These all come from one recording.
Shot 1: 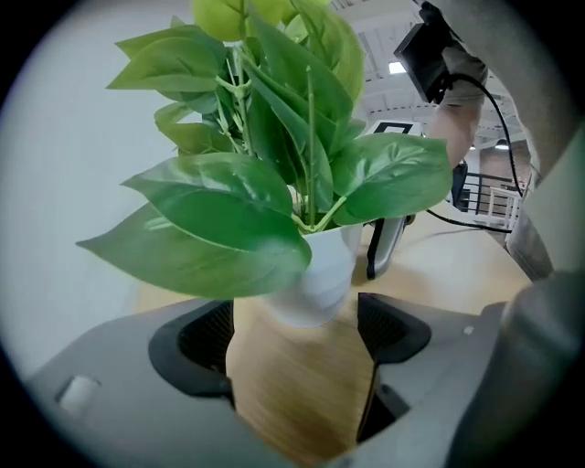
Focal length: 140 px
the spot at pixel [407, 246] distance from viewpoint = 8.0in
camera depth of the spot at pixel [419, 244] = 7.8in
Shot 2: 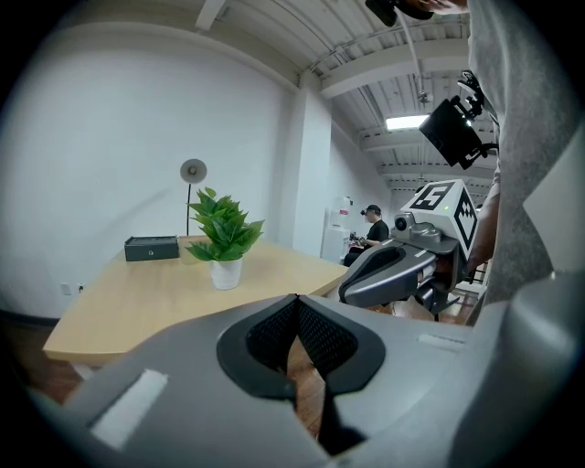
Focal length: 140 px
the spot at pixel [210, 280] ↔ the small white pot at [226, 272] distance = 4.0in
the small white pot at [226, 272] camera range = 13.5in
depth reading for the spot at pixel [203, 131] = 32.1in
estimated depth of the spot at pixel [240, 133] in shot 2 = 40.3in
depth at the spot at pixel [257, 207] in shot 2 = 49.8in
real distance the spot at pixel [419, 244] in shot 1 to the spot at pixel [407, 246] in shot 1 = 1.0in
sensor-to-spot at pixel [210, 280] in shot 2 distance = 15.2in
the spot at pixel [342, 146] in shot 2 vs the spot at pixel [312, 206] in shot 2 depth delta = 26.8in
